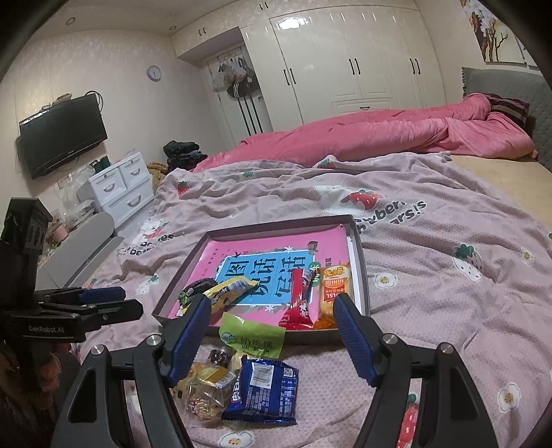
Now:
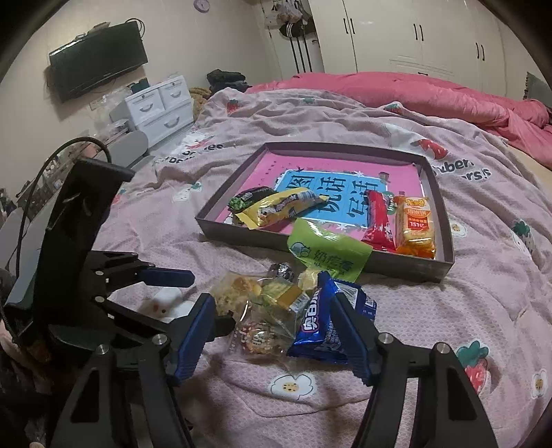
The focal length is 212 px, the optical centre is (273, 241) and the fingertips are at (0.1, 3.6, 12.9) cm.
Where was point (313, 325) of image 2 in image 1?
[238, 397]
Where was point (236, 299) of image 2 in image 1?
[185, 380]
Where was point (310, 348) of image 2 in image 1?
[238, 414]
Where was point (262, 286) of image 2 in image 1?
[201, 370]
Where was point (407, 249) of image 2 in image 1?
[324, 322]
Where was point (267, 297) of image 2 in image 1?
[198, 379]
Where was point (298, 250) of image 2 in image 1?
[227, 338]
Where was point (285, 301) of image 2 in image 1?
[212, 380]
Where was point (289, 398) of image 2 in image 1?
out of view
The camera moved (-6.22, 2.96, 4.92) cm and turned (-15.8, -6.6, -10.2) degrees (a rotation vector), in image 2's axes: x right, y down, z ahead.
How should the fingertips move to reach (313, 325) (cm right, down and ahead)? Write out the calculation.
Match in image 1: (238, 397)
Lens distortion: too large to triangulate
Depth by eye ≈ 14.2 cm
Right of the camera ≈ 2.9 cm
Down from the camera ≈ 6.0 cm
From the fingertips = (right, down, depth) - fingertips = (2.9, 6.0, 14.2) - (0.1, 3.6, 12.9) = (2.8, 2.4, 1.3) cm
Would the fingertips close on that exact spot? no
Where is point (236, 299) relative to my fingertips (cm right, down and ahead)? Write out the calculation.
Match in image 1: (185, 380)
Lens distortion: too large to triangulate
Depth by eye ≈ 17.5 cm
Right of the camera ≈ -3.1 cm
Down from the camera ≈ 5.0 cm
From the fingertips = (right, down, depth) - fingertips = (-3.1, 5.0, 17.5) - (0.1, 3.6, 12.9) = (-3.2, 1.4, 4.6) cm
Would the fingertips close on that exact spot? no
